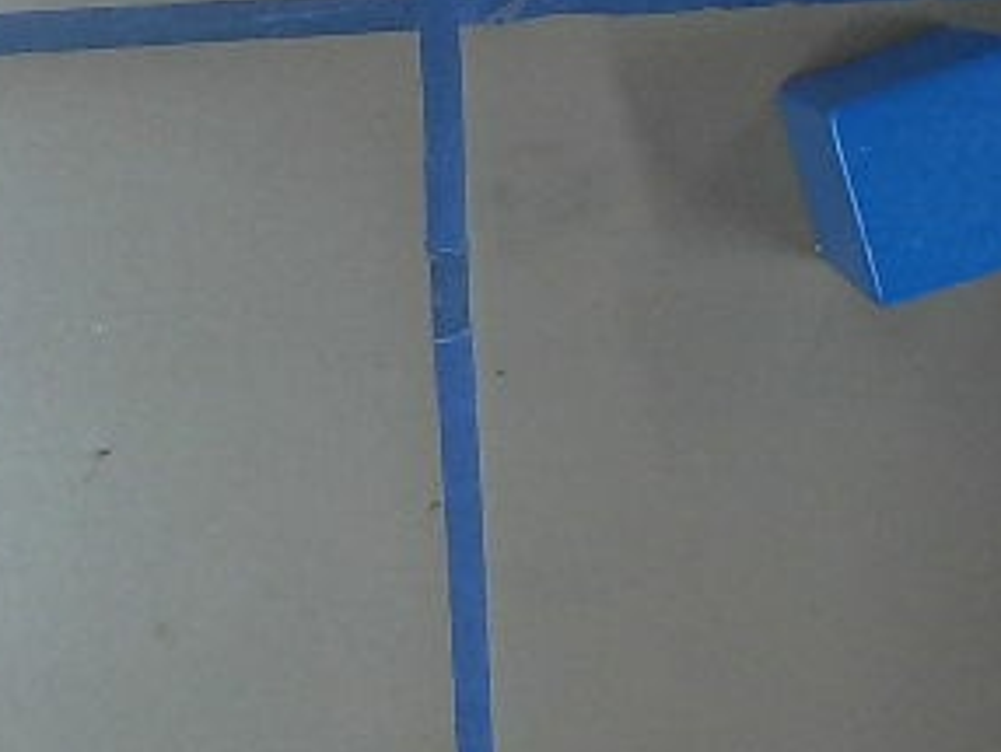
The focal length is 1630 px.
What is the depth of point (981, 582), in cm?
44.6
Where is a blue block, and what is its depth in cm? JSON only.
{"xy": [929, 159], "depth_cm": 36.2}
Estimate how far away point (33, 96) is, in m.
0.400
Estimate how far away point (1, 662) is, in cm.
43.9
